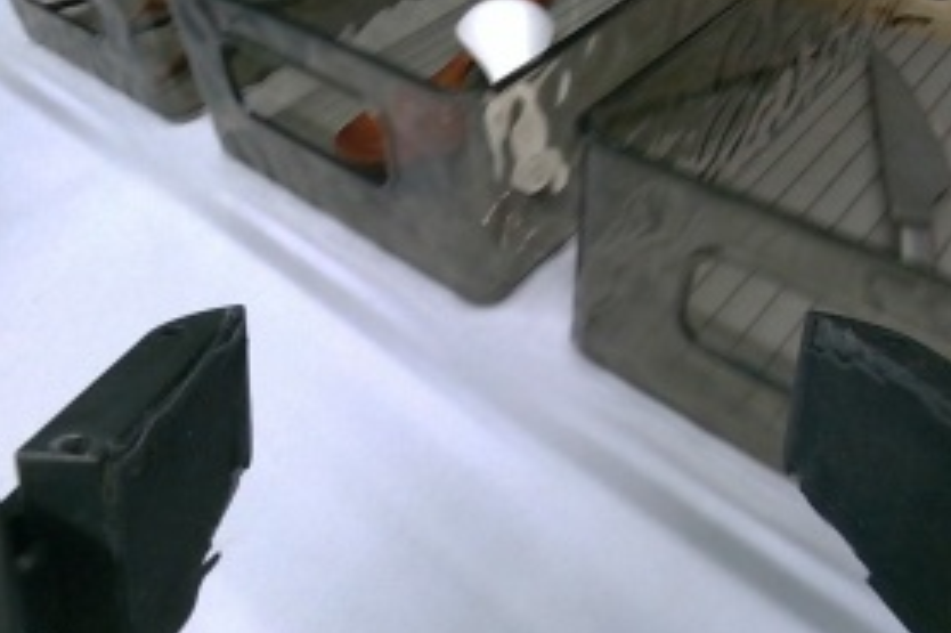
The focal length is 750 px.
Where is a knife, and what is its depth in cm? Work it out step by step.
Position in the image: (911, 148)
Edges: (883, 160), (941, 150)
Apparent size = √((941 − 883)² + (160 − 150)²) = 59 px
Actual size ≈ 2.1 cm
Depth = focal length × actual size ÷ apparent size = 750 × 2.1 ÷ 59 = 26.7 cm
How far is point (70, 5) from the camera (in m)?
0.340
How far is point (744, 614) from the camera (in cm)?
16.5
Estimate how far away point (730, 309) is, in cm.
22.2
